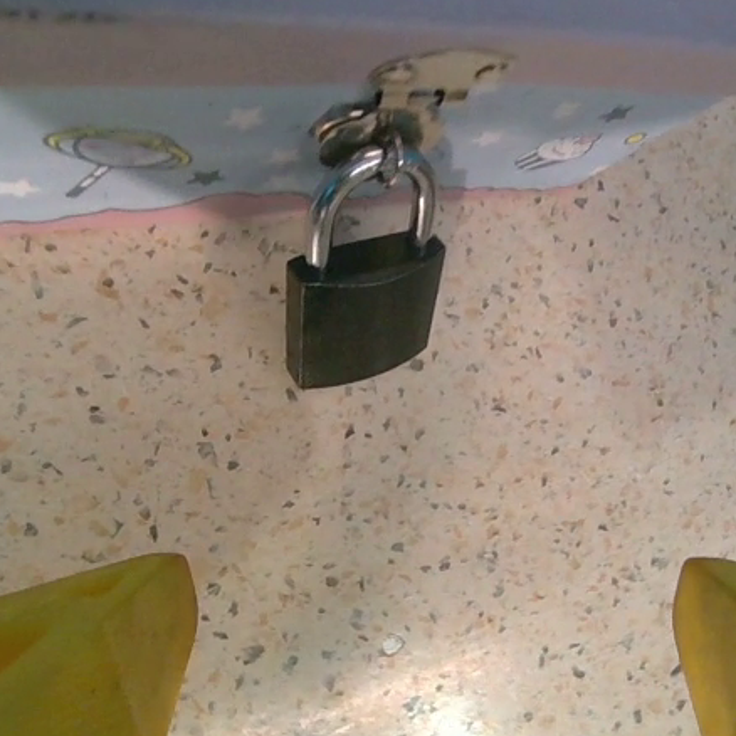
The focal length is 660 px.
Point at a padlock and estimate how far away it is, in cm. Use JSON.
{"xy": [362, 296], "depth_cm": 12.3}
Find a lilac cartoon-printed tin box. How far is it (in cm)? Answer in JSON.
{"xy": [81, 86], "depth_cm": 7.5}
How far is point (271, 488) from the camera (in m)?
0.136
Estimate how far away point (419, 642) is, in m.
0.145
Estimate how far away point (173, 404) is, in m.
0.130
